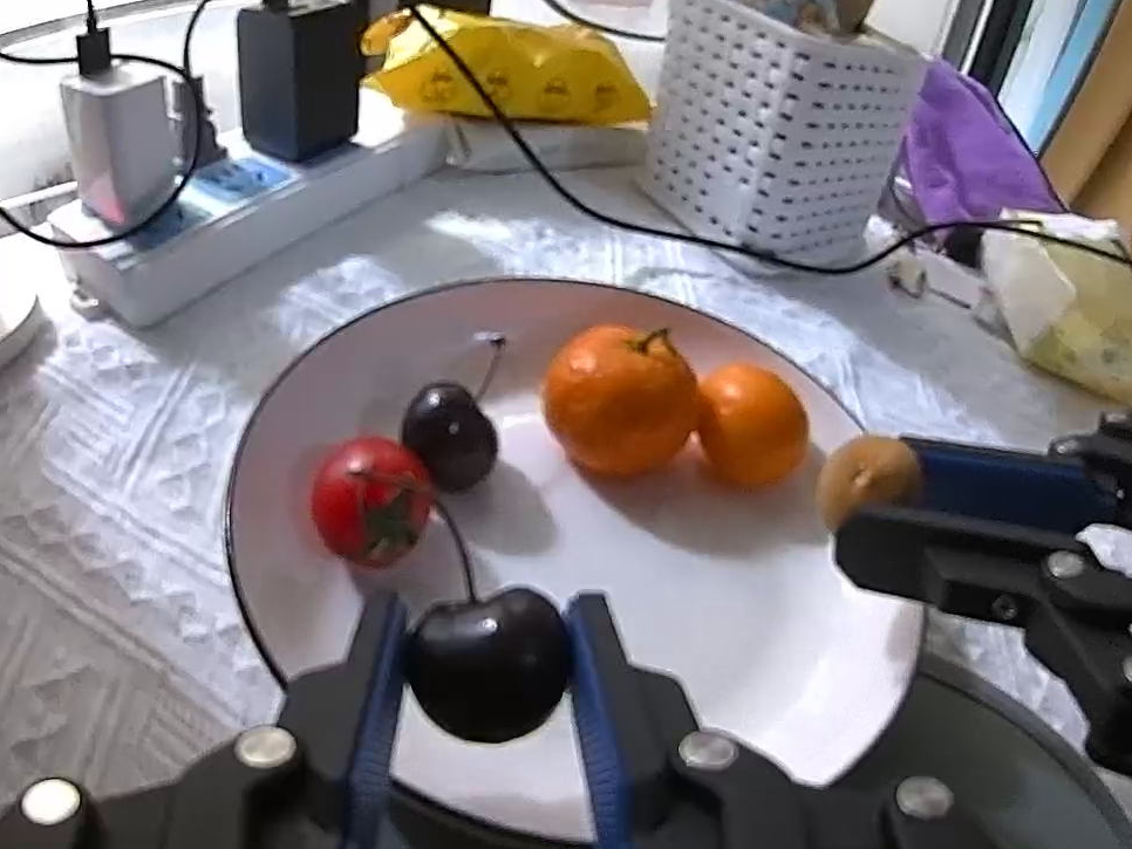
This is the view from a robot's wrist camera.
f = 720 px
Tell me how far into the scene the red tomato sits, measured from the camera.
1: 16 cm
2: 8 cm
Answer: 1
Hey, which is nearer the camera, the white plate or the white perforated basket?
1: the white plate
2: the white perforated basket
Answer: 1
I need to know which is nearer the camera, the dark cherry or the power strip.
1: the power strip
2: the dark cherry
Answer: 2
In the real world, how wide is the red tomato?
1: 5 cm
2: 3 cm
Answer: 2
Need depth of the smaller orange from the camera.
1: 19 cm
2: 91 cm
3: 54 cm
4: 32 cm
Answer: 1
